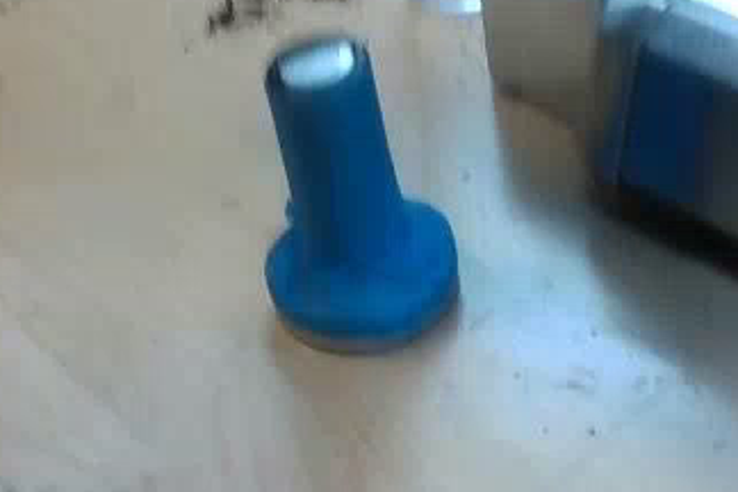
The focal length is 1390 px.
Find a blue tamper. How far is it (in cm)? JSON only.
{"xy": [365, 263], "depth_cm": 35.2}
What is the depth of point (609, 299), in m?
0.357
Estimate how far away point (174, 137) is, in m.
0.445
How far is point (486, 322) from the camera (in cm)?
36.1
